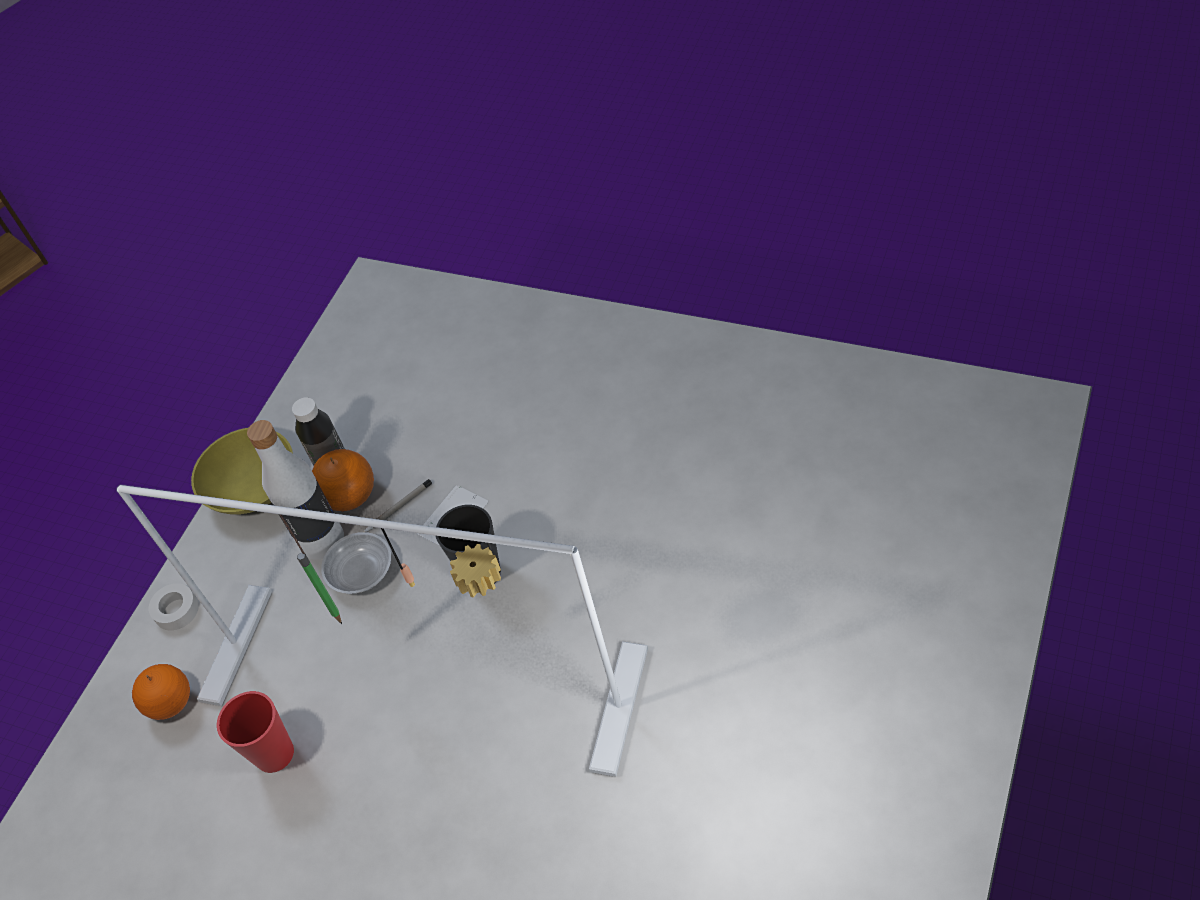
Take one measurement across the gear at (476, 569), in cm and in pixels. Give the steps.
Real span ~ 4.4 cm
Edge pixels: (455, 583), (495, 558)
Span in pixels = sqrt((495 - 455)**2 + (583 - 558)**2) = 47 px
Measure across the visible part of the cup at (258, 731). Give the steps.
Real span ~ 9.9 cm
Edge pixels: (228, 701), (289, 762)
Span in pixels = sqrt((289 - 228)**2 + (762 - 701)**2) = 86 px
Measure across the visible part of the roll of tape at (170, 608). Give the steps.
Real span ~ 5.6 cm
Edge pixels: (155, 620), (192, 592)
Span in pixels = sqrt((192 - 155)**2 + (620 - 592)**2) = 46 px
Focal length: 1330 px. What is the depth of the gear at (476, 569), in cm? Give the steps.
Depth = focal length * real span / span in pixels = 1330 * 4.4 / 47 = 124.5 cm
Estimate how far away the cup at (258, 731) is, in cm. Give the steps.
Depth = focal length * real span / span in pixels = 1330 * 9.9 / 86 = 153.1 cm
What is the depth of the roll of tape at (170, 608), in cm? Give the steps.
Depth = focal length * real span / span in pixels = 1330 * 5.6 / 46 = 161.9 cm
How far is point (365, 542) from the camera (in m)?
1.68
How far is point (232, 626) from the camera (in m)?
1.63
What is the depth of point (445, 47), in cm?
358.8
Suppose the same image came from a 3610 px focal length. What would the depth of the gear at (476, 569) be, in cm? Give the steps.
Depth = focal length * real span / span in pixels = 3610 * 4.4 / 47 = 338.0 cm
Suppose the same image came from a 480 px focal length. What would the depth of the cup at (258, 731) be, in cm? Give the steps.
Depth = focal length * real span / span in pixels = 480 * 9.9 / 86 = 55.3 cm
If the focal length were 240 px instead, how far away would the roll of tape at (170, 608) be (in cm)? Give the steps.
Depth = focal length * real span / span in pixels = 240 * 5.6 / 46 = 29.2 cm
